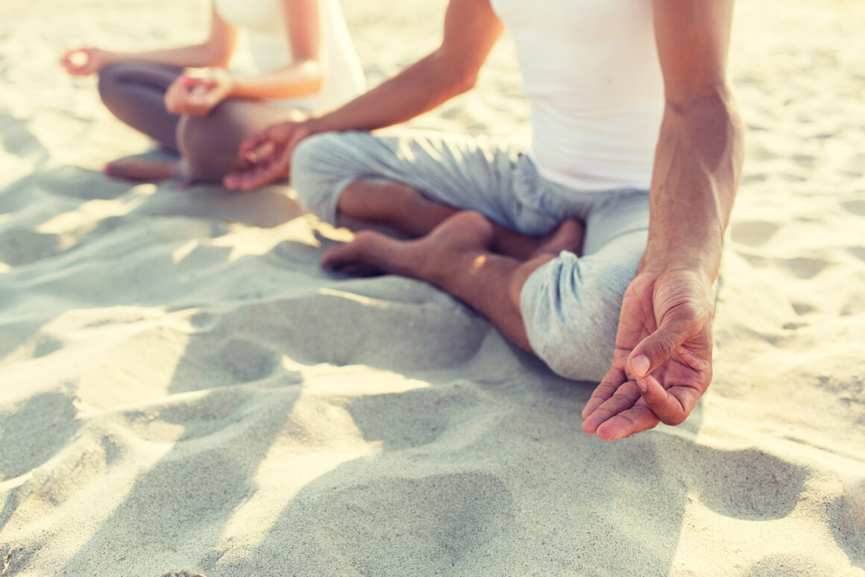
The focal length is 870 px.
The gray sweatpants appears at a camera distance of 4.7ft.
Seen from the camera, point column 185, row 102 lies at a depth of 5.4ft.
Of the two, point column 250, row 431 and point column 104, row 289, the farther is point column 104, row 289.
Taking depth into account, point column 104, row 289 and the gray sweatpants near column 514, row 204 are 2.2ft apart.
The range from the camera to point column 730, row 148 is 3.3ft.
